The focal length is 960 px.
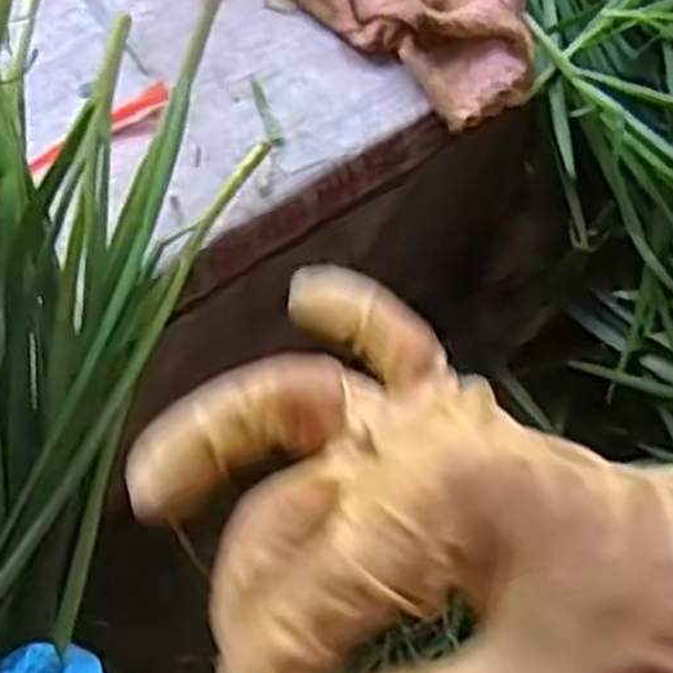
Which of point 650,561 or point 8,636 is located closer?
point 650,561

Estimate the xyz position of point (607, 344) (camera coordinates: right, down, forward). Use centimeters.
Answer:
(17.2, 0.5, 61.0)

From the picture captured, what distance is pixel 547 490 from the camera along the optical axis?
0.658 ft

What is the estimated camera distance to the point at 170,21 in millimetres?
582

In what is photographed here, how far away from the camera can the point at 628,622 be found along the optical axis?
0.196 meters

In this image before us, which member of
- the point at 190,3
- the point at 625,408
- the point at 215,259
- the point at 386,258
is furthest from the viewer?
the point at 386,258

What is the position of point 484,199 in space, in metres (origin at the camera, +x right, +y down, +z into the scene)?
(0.107, -0.100, 0.704)

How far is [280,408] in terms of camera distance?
236 mm

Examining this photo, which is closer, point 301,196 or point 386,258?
point 301,196

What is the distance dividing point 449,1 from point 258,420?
396 mm

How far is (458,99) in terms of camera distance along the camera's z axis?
0.552 meters

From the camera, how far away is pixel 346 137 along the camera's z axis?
54.8 cm

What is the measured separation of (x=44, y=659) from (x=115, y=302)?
11.6 cm

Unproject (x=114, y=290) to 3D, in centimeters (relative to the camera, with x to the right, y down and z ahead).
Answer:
(-7.3, -1.5, 31.8)

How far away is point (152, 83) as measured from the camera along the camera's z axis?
56.4cm

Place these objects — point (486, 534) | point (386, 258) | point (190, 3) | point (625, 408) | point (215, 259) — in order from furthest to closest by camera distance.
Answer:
1. point (386, 258)
2. point (625, 408)
3. point (190, 3)
4. point (215, 259)
5. point (486, 534)

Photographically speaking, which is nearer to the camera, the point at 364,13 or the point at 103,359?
the point at 103,359

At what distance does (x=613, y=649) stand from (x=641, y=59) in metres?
0.470

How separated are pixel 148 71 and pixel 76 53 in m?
0.045

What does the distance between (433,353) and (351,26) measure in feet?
1.183

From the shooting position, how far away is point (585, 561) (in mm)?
197

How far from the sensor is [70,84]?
57.1cm

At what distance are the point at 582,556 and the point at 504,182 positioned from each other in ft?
1.704
